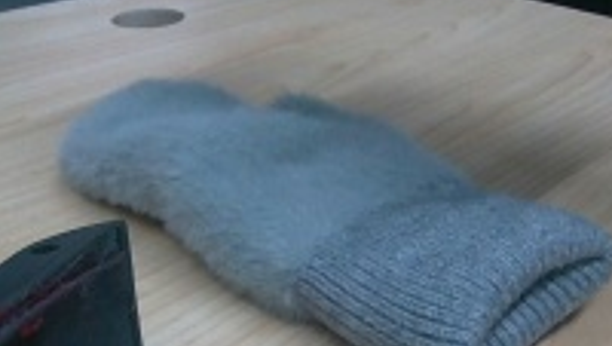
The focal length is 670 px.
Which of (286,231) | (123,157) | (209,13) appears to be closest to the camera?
(286,231)

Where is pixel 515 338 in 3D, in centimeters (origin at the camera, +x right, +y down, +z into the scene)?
(6.0, 4.7, 18.0)

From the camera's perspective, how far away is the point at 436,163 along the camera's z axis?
25.2 cm

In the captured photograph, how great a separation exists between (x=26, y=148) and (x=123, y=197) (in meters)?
0.092

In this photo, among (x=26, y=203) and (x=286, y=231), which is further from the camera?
(x=26, y=203)

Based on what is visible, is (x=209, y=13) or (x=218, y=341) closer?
(x=218, y=341)

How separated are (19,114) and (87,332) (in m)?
0.309

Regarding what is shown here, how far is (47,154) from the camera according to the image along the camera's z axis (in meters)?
0.320

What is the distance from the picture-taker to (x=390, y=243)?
0.190 metres

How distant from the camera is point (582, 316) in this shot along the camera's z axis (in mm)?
203

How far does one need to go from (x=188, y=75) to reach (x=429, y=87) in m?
0.141

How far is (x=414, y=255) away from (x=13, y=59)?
0.337 m

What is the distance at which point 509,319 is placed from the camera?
0.180 metres

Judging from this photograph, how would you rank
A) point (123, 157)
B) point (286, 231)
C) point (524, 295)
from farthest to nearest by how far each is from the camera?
point (123, 157) > point (286, 231) > point (524, 295)

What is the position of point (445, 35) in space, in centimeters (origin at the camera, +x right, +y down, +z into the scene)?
(10.0, -9.7, 47.1)

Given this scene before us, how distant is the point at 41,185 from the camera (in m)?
0.295

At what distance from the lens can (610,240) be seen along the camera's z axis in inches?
7.72

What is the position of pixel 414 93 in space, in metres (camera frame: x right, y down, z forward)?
(0.062, -0.045, 0.375)

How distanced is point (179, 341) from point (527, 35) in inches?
14.33

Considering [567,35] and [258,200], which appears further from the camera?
[567,35]

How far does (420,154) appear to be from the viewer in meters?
0.257

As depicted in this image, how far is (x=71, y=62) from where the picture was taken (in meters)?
0.429

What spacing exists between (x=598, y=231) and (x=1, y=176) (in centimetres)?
24.4
